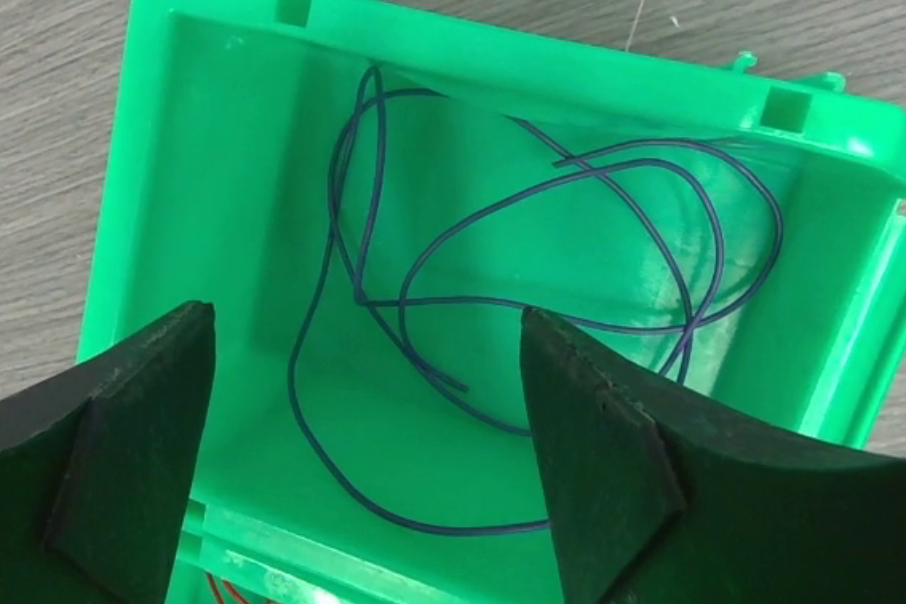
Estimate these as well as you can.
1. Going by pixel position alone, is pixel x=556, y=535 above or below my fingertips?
below
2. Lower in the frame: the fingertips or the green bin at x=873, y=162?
the fingertips
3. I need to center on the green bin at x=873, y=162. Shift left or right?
right
